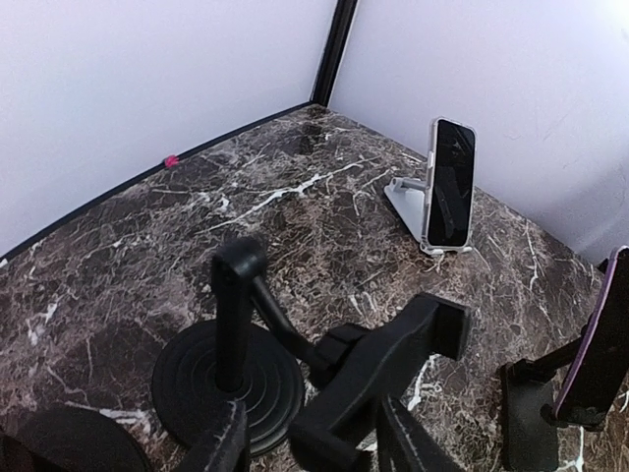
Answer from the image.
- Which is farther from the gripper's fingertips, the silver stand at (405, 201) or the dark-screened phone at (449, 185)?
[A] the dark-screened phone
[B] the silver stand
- [B]
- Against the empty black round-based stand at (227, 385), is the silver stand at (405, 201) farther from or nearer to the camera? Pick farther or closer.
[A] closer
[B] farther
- [B]
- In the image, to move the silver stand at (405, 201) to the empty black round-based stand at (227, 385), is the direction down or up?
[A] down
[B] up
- [A]
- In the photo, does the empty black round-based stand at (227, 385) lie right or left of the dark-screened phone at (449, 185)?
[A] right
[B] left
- [B]
